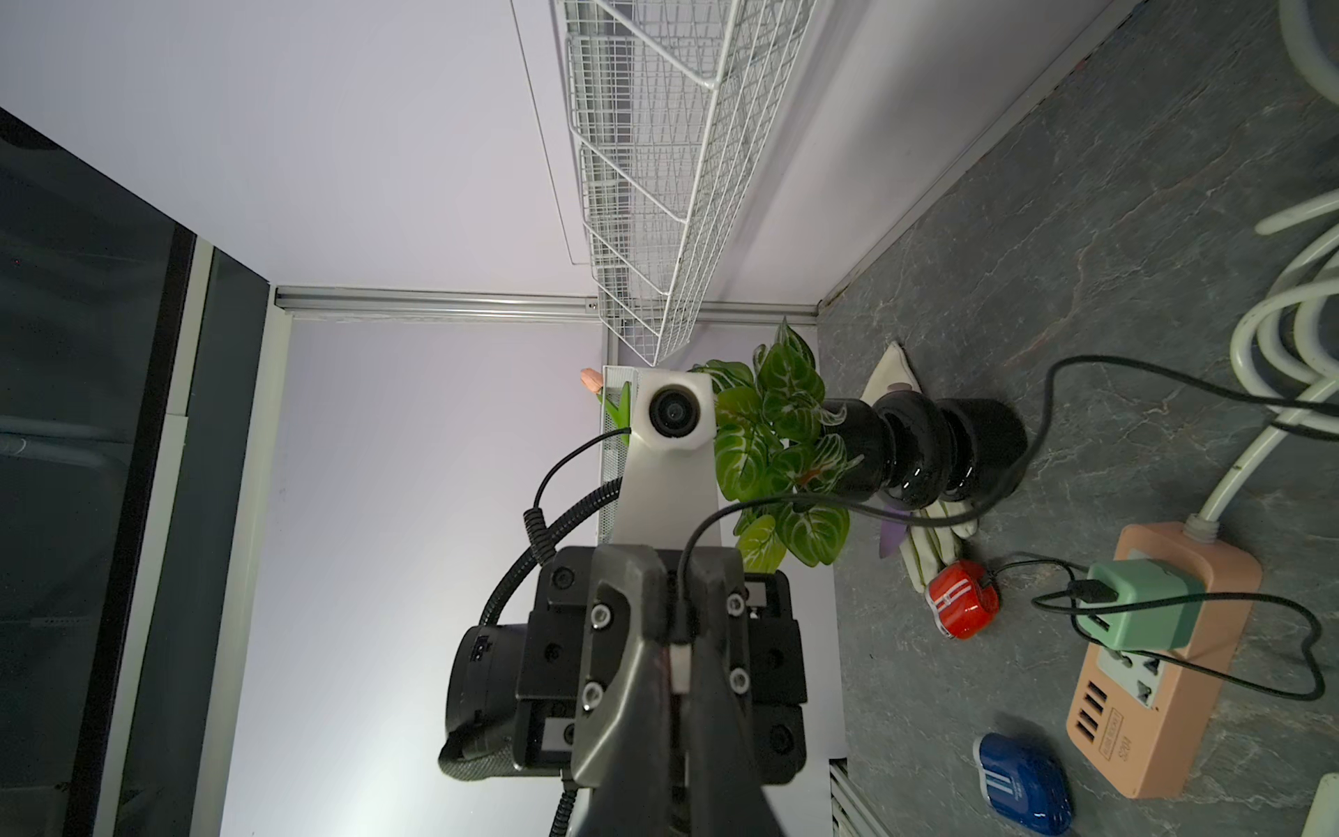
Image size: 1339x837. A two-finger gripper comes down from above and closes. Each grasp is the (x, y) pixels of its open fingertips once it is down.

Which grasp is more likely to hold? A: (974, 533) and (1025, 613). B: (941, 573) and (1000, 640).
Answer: B

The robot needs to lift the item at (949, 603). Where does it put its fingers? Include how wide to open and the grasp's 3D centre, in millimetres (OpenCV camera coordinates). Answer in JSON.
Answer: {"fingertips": [[951, 559], [999, 644]], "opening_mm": 82, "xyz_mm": [289, 172, 450]}

